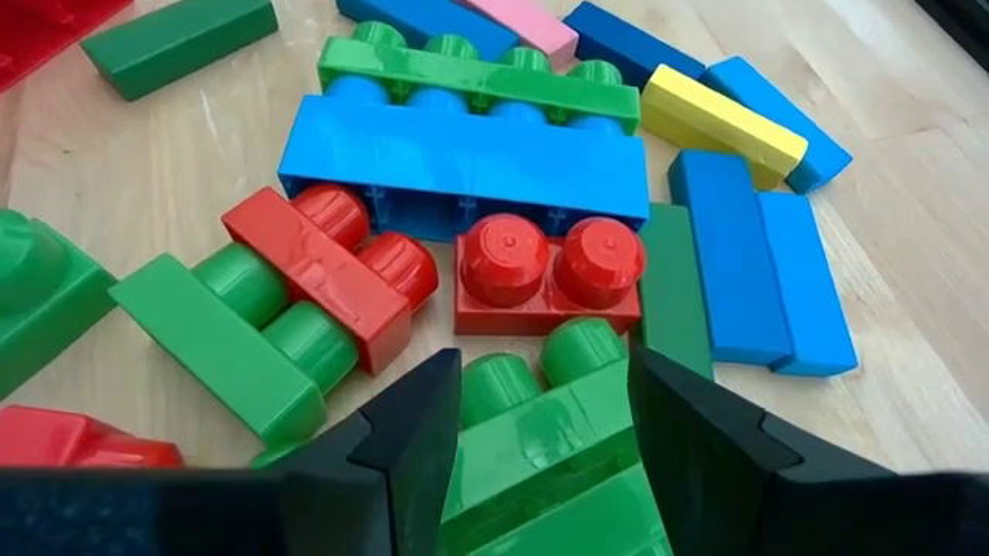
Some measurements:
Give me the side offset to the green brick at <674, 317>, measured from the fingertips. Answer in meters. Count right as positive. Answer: 0.050
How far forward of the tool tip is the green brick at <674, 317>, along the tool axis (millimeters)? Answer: 64
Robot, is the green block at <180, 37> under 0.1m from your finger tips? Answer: no
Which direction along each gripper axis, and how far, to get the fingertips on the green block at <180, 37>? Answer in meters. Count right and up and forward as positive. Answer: (-0.145, 0.078, 0.135)
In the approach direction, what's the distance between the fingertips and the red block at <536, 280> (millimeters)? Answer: 51
